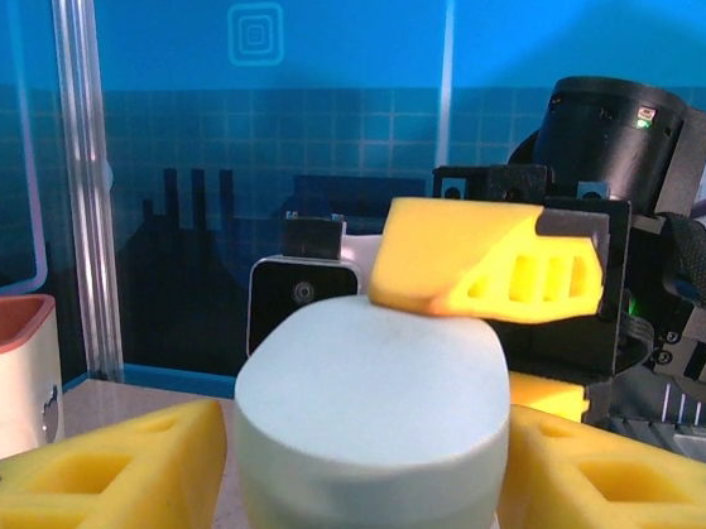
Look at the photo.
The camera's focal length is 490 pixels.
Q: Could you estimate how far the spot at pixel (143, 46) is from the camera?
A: Maybe 25.7 in.
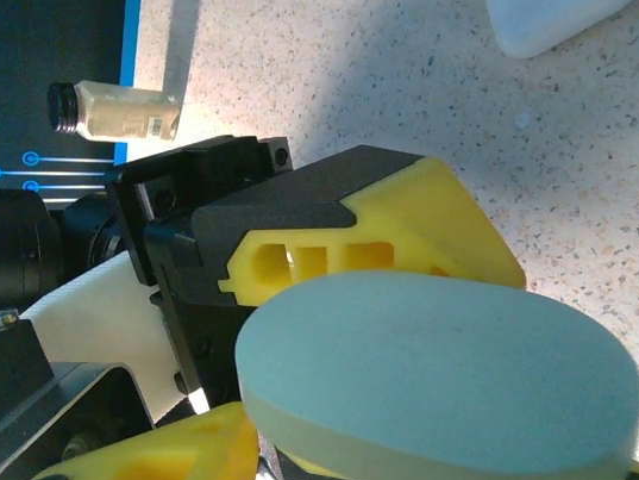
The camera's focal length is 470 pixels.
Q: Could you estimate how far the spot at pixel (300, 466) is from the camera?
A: Maybe 5.0 in.
